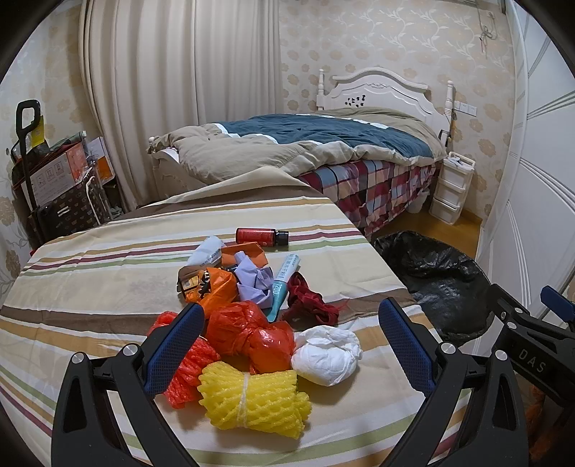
The surface at (372, 417) lies at roughly 12 centimeters from the camera.
Of the surface at (191, 314) and the surface at (453, 282), the camera is farther from the surface at (453, 282).
The surface at (413, 250) sits deeper in the scene than the surface at (226, 339), by 28 centimeters.
Out of the surface at (268, 278) and the surface at (127, 137), closest to the camera is the surface at (268, 278).
The surface at (268, 278) and the surface at (453, 282) are 42 centimeters apart.
